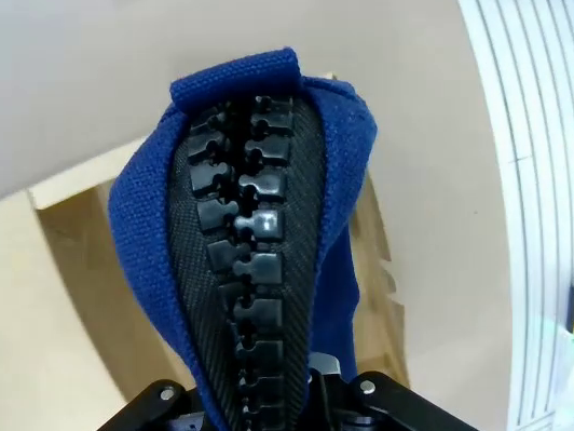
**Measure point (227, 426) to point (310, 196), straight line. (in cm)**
Just about 5.5 cm.

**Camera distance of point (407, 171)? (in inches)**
About 11.3 in.

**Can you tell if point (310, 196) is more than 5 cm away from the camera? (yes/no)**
Yes.

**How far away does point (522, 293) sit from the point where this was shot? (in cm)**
Maybe 47.8 cm.

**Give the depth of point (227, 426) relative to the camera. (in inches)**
Looks like 3.1 in.

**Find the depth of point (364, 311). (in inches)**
Depth: 12.0 in.

